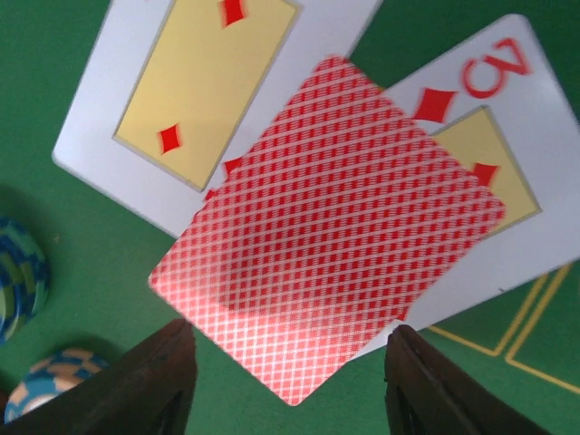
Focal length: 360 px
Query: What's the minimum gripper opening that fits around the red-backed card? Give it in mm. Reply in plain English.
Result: I'd say 87 mm.
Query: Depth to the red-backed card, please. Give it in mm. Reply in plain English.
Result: Its depth is about 98 mm.
